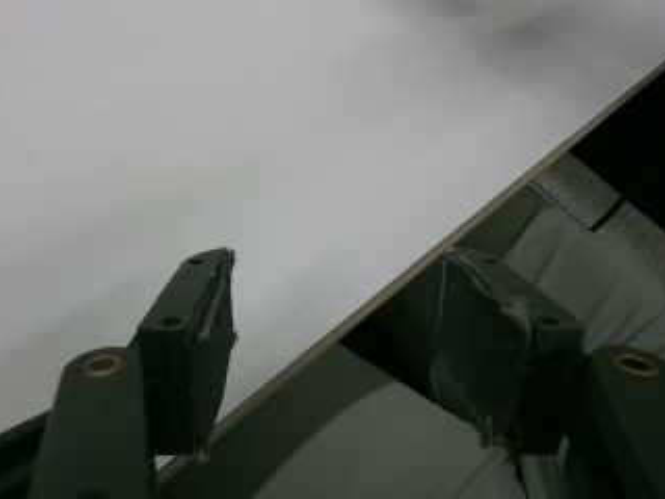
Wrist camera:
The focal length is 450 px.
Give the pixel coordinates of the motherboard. The camera can't see the motherboard from here.
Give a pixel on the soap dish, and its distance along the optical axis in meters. I'd need a view that shows the soap dish, and this one doesn't.
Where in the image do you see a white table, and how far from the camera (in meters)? (173, 125), 0.202 m
